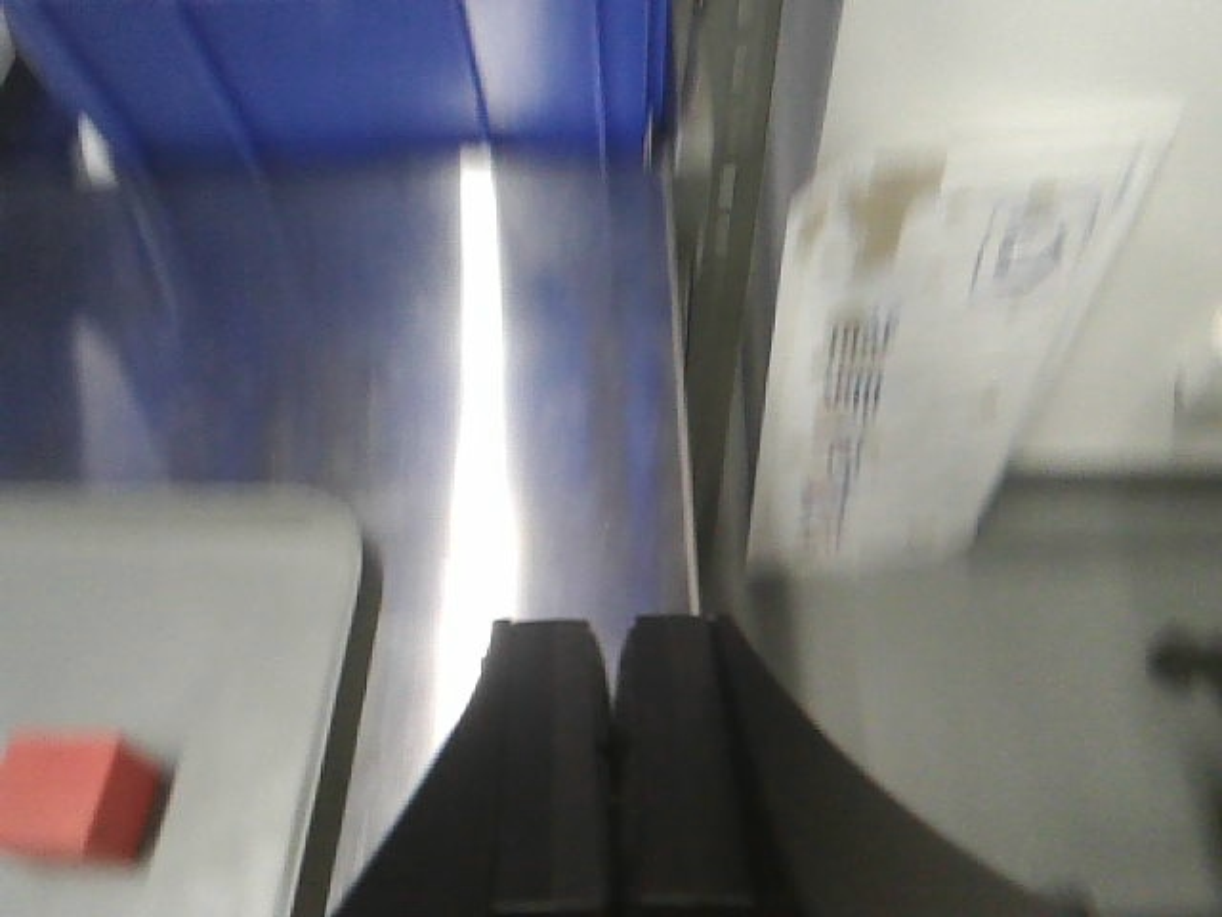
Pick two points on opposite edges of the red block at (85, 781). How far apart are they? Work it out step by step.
True size ≈ 3.9 cm
Edges: (85, 734), (85, 864)
Size in pixels = 864 - 734 = 130 px
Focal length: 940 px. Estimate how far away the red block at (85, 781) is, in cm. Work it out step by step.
Distance = focal length * true size / size in pixels = 940 * 3.9 / 130 = 28.2 cm
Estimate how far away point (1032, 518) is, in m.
1.330
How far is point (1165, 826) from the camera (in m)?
1.088
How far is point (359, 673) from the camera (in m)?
0.352
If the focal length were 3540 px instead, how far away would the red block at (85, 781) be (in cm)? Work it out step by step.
Distance = focal length * true size / size in pixels = 3540 * 3.9 / 130 = 106.2 cm
